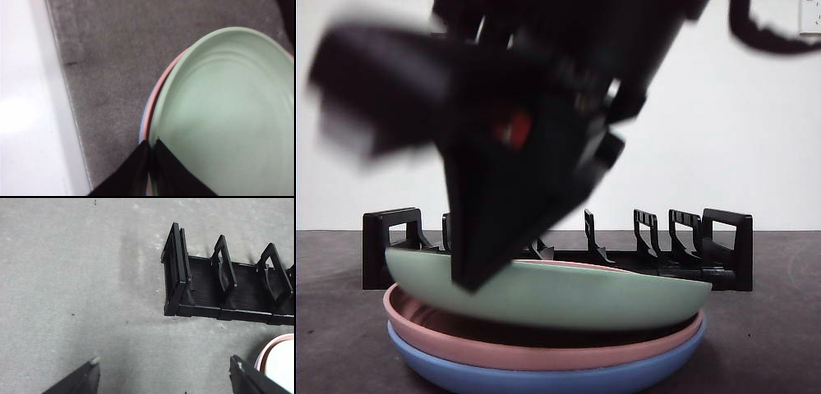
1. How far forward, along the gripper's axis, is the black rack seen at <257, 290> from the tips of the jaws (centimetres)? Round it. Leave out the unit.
34
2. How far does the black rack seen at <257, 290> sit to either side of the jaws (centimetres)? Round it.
right by 16
